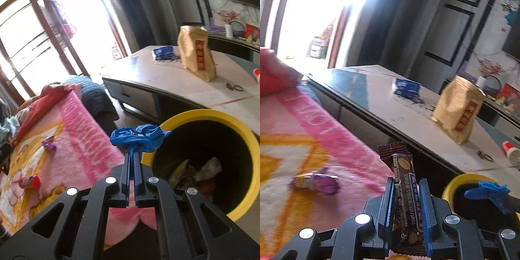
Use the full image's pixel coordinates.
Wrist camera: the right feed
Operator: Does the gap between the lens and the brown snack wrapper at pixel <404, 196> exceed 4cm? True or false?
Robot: True
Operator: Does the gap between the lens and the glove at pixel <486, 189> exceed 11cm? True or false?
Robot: True
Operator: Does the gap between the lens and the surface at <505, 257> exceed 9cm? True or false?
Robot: False
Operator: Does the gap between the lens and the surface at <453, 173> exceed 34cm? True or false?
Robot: True
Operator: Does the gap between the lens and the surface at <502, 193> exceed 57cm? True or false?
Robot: False
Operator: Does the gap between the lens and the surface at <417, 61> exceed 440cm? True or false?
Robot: False
